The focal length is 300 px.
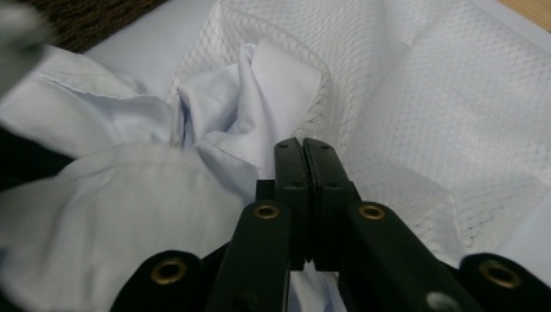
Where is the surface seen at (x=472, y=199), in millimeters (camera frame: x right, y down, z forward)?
(129, 29, 197)

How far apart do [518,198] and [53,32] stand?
0.351m

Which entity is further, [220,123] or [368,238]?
[220,123]

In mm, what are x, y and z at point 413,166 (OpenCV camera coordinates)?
(96, 7, 209)

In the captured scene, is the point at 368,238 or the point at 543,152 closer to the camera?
the point at 368,238

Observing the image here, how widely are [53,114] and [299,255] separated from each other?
0.198 meters

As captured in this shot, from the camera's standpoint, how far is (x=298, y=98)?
0.545 feet

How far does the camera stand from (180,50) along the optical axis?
9.91 inches

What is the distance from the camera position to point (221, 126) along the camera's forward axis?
0.195 m

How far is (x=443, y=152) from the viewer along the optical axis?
0.696 feet

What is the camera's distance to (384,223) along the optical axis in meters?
0.068

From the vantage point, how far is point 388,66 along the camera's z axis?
23.9 cm

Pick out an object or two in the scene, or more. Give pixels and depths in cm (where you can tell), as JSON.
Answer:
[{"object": "mesh bag", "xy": [432, 91]}, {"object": "garment", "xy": [259, 91], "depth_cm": 16.7}]

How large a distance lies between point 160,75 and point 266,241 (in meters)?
0.219

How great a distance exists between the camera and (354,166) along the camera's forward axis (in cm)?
21.0

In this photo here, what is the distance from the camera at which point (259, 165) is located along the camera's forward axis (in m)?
0.150

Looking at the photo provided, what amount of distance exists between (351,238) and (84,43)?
277 millimetres

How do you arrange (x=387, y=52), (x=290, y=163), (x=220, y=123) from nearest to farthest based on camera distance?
(x=290, y=163) < (x=220, y=123) < (x=387, y=52)
